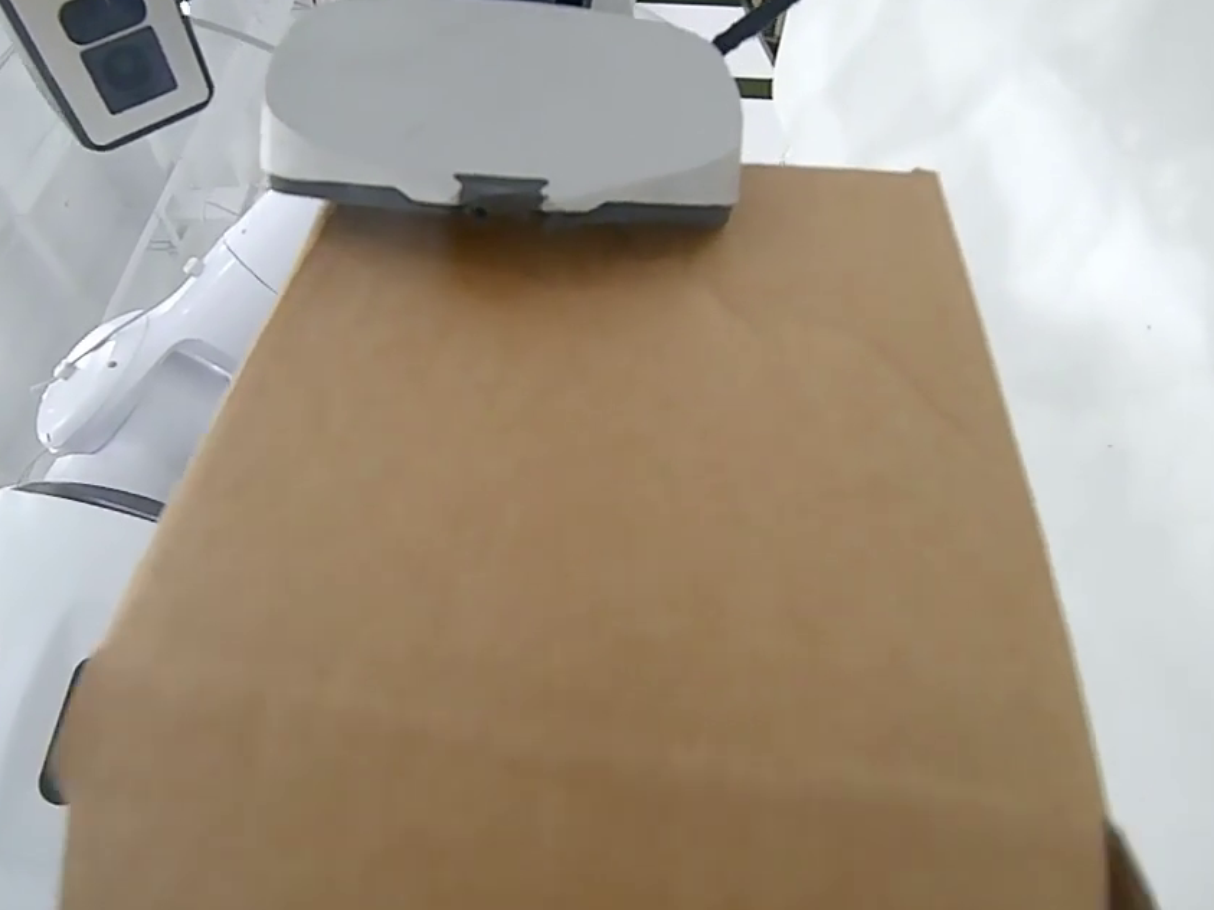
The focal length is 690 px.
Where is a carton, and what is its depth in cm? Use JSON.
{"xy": [585, 660], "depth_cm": 5.4}
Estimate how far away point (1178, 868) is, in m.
0.211
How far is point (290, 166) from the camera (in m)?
0.077
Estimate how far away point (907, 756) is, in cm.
5.2
